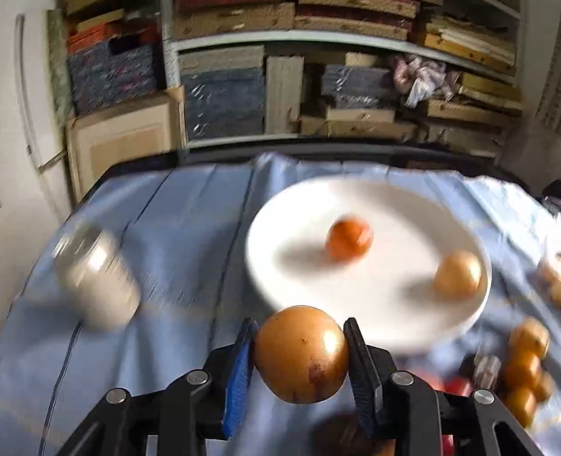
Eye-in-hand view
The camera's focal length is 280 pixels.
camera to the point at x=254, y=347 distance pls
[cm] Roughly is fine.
11 cm
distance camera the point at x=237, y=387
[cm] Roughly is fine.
8 cm
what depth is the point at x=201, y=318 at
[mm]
239 mm
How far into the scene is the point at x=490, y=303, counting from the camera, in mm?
228 mm
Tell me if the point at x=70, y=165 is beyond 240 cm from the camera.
nope
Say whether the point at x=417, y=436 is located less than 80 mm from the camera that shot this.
yep
